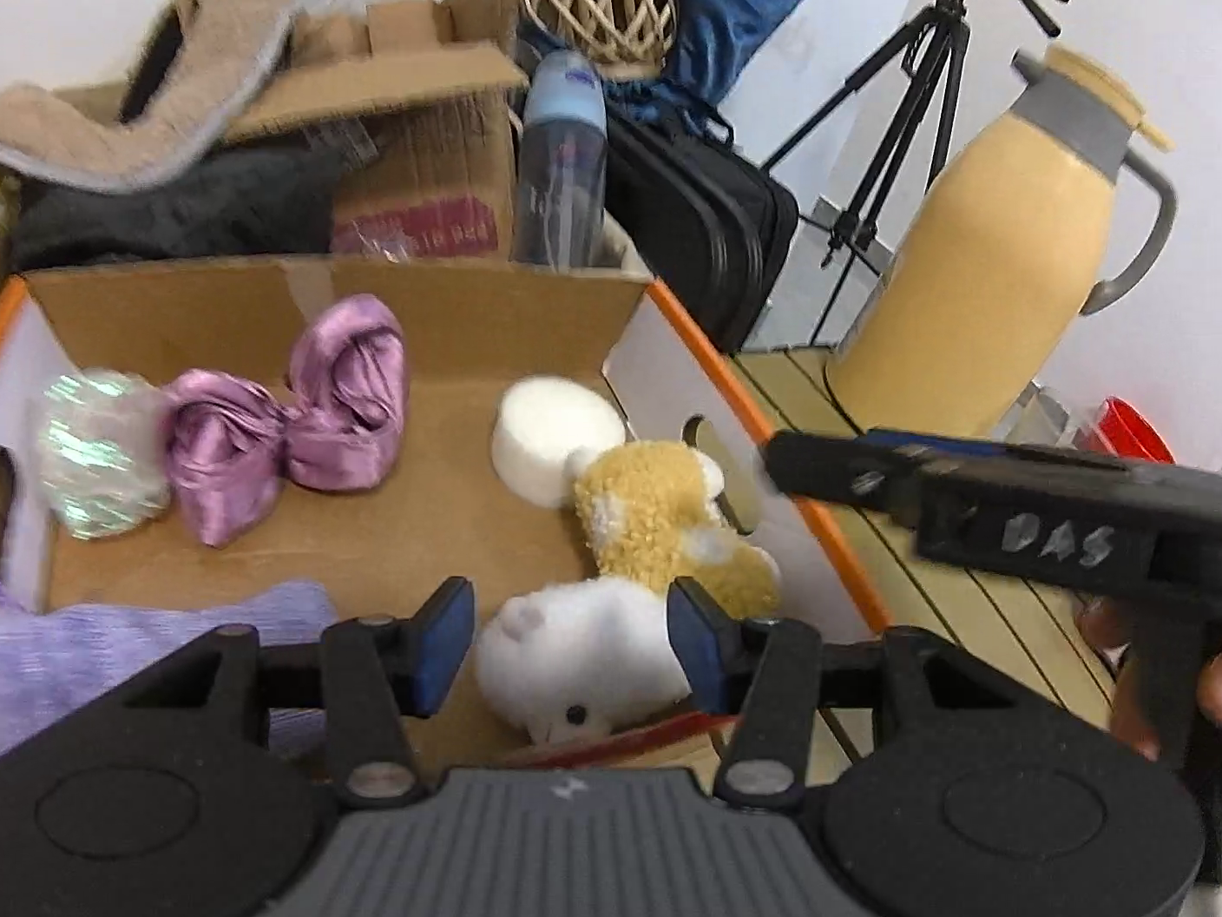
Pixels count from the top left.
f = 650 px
Query: If you kept only the pixel columns with index above width / 2, would the purple bow still be visible? Return JSON.
Result: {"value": "no"}
Query: Sweeping across the image from its right edge, which of the iridescent ball or the purple bow would the gripper draw level with first? Return JSON.
Result: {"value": "the purple bow"}
Query: If the image is covered over from the top downward, is the white plush hidden before the white sponge? Return JSON.
Result: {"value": "no"}
Query: To tow the iridescent ball further from the centre of the photo, which side of it should the rope be tied to, left or right? Return JSON.
Result: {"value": "left"}
Query: Moving at the same steady speed straight from the camera, which could the gripper reach last, the iridescent ball or the white sponge? Return JSON.
Result: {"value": "the white sponge"}
Query: If the items were numbered upward starting from the bottom of the picture, which of the white plush or the iridescent ball gets the smaller number? Return JSON.
Result: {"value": "the white plush"}
